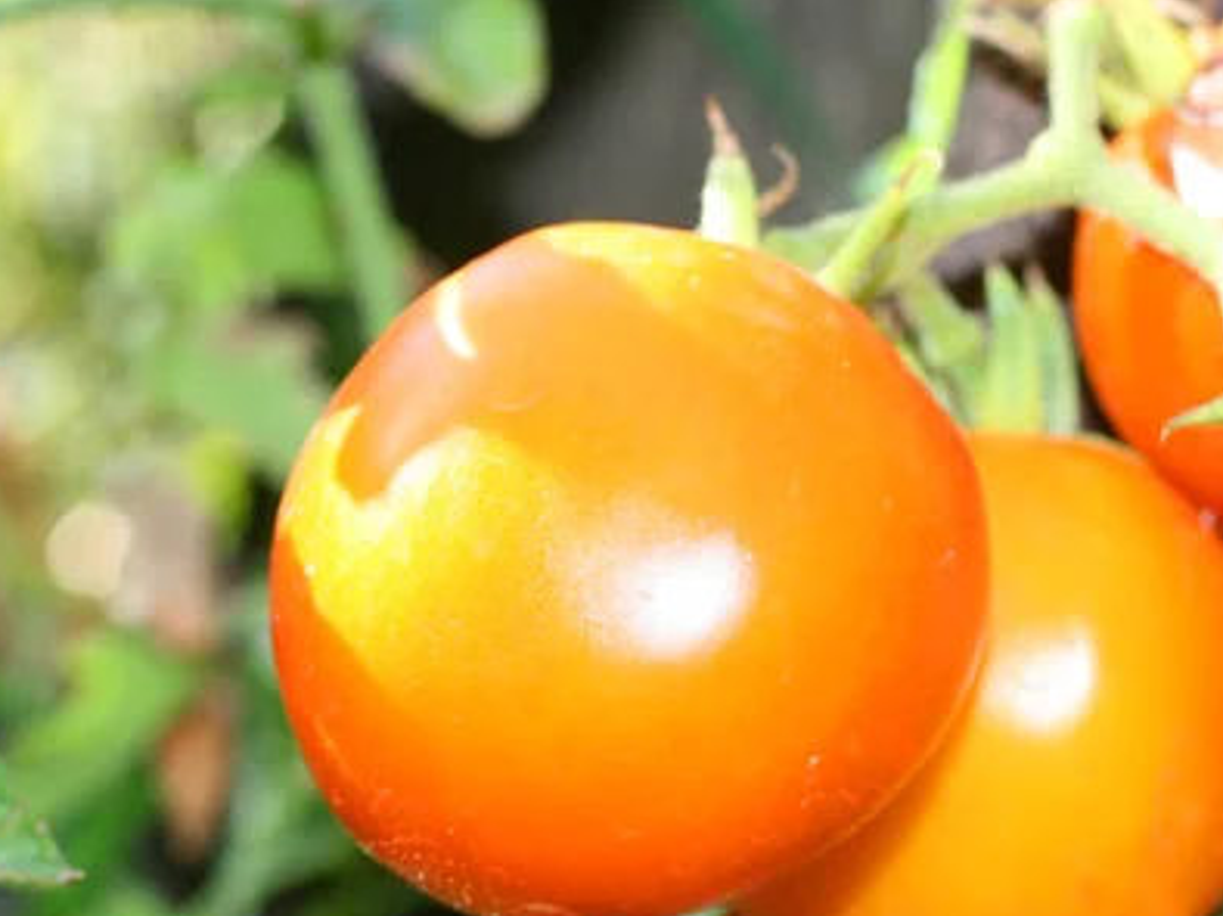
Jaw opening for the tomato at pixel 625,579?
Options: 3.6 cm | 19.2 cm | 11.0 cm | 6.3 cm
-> 6.3 cm
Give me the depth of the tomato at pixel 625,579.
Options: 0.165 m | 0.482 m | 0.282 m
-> 0.282 m
